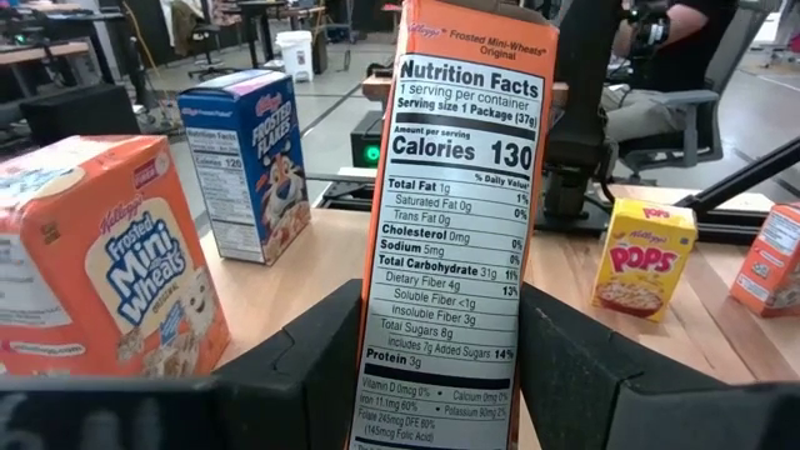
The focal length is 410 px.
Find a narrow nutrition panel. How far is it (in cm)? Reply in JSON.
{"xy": [450, 314], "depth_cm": 8.9}
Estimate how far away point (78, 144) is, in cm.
15.6
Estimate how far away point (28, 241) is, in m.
0.117
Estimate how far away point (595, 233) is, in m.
0.586
